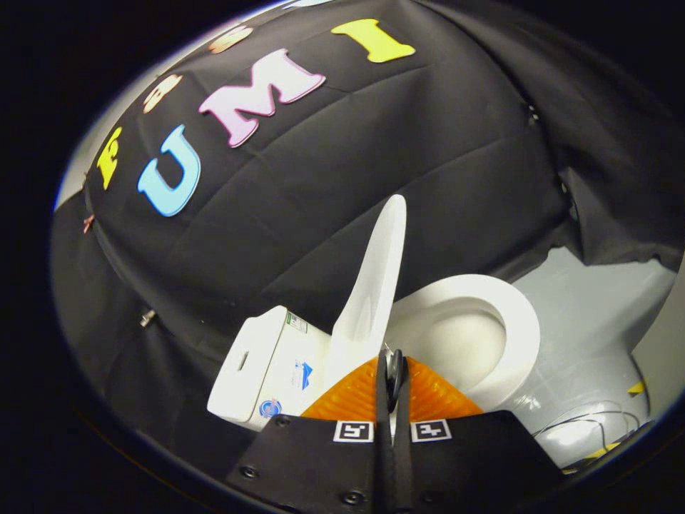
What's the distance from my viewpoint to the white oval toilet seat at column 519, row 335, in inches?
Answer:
That's 11.2 in.
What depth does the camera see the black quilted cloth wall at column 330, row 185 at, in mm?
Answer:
That's 667 mm.
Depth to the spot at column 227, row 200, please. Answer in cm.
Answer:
Its depth is about 69.4 cm.
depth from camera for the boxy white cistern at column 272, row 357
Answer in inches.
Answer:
About 17.2 in from the camera.
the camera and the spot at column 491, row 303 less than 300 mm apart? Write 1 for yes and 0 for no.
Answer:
0
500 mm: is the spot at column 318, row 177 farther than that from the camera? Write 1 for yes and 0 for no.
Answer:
1
